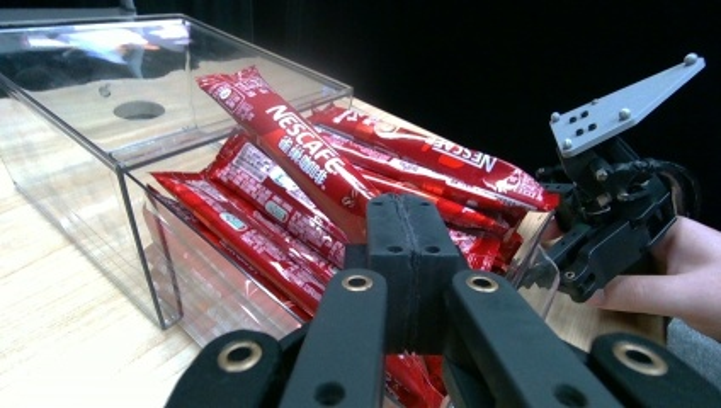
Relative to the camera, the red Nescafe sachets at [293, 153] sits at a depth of 12.4 centimeters.
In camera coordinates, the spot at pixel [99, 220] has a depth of 18.3 centimeters.
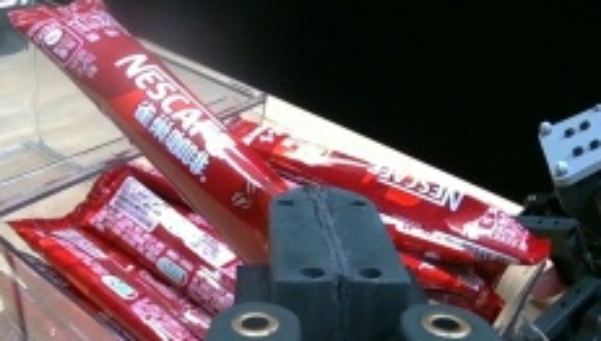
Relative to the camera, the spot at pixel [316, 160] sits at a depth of 23.5 centimeters.
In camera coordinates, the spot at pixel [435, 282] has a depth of 18.6 centimeters.
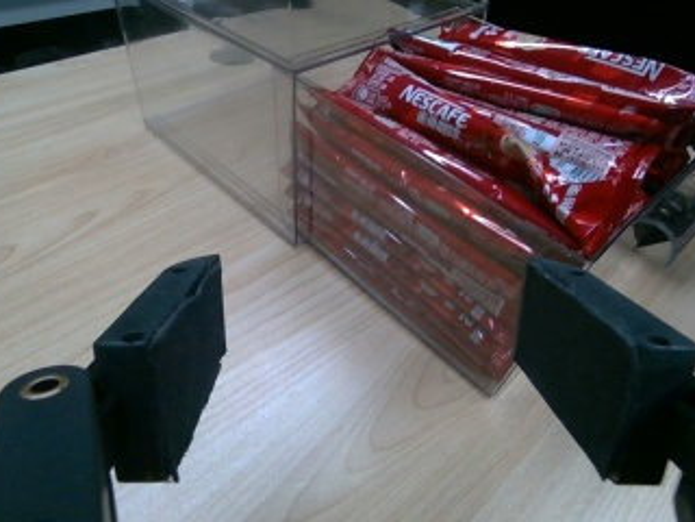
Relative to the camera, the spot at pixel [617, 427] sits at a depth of 7.2 centimeters.
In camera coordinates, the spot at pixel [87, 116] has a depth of 36.8 centimeters.
